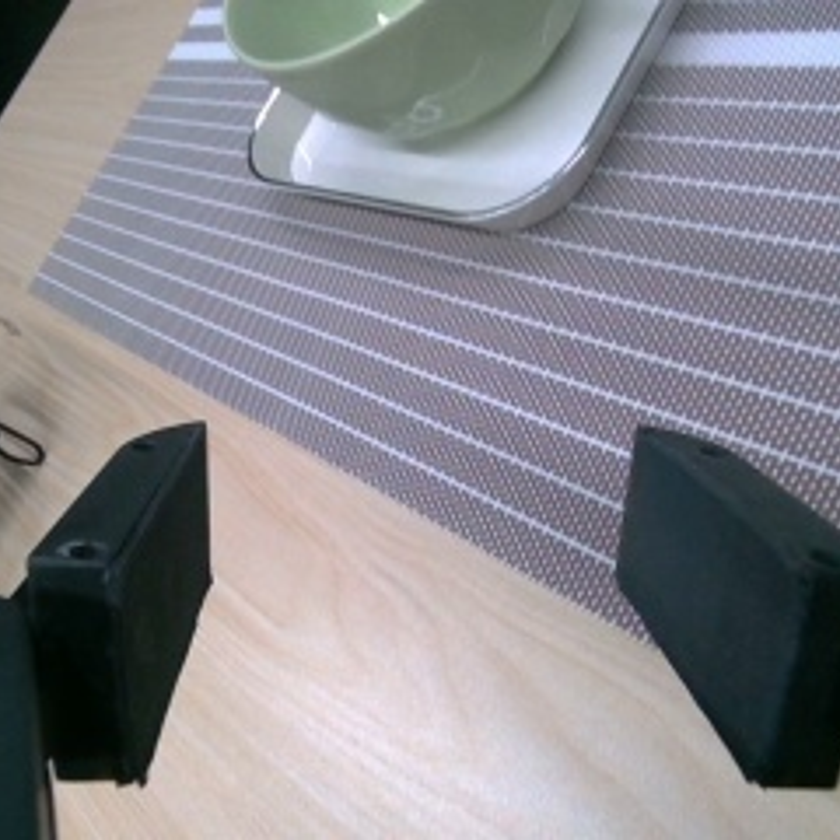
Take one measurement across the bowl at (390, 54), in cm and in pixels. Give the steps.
Real span ~ 8.5 cm
Edges: (260, 71), (540, 71)
Apparent span = 540 - 260 = 280 px
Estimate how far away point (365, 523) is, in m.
0.226
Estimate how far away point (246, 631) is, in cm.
23.6
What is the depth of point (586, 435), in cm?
19.5
